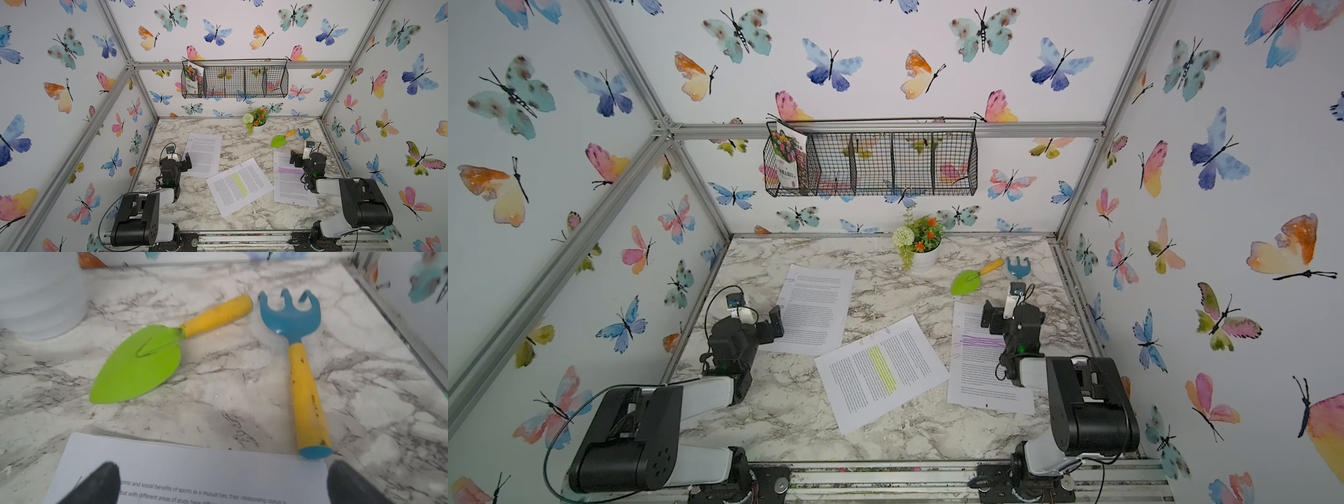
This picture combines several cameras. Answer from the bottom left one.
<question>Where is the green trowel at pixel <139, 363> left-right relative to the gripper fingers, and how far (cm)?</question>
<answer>7.9 to the left</answer>
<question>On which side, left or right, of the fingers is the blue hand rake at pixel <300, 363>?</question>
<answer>right</answer>
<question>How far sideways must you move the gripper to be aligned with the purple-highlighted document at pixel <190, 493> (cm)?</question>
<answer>2.1 to the left</answer>
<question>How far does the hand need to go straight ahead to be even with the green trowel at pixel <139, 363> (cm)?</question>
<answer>12.6</answer>
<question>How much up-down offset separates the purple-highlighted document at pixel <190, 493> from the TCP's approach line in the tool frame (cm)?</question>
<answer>7.8 down</answer>
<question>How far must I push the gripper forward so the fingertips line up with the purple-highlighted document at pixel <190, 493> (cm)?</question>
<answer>4.1</answer>
